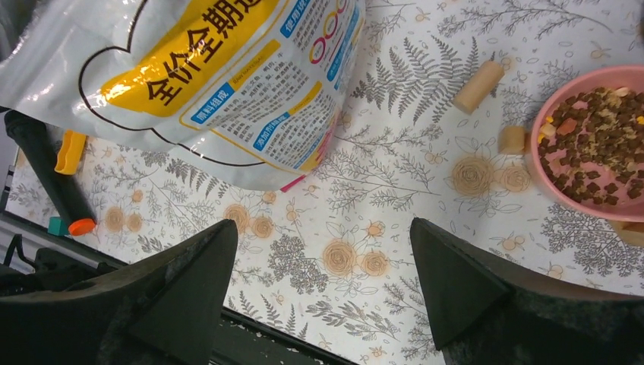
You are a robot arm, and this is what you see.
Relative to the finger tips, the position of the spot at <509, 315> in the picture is lower.
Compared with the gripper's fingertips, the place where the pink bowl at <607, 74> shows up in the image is higher.
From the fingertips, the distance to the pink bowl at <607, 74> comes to 288 millimeters.
